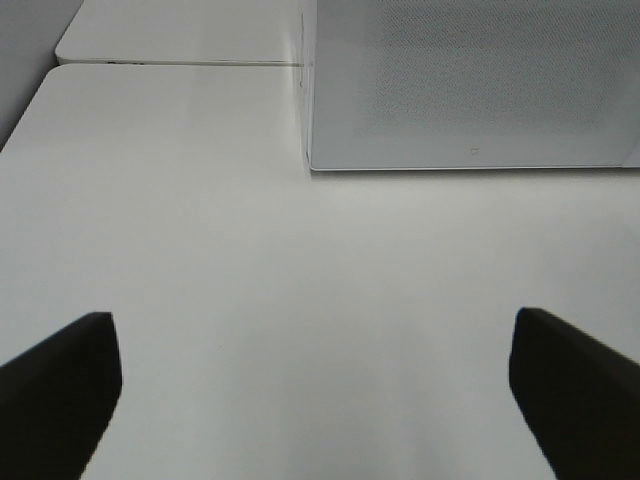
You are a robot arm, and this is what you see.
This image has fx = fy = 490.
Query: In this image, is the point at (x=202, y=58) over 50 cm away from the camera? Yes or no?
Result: Yes
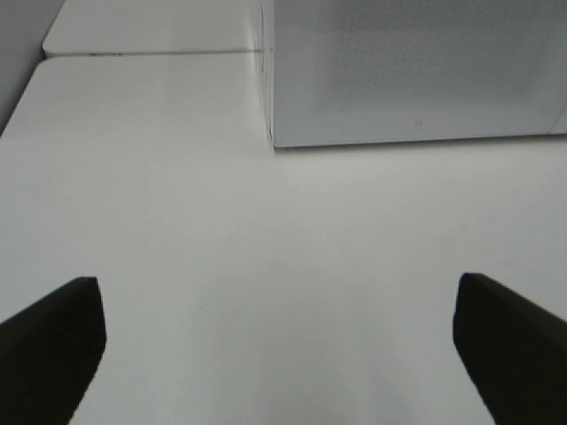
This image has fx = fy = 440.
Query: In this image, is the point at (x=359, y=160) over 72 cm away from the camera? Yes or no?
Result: No
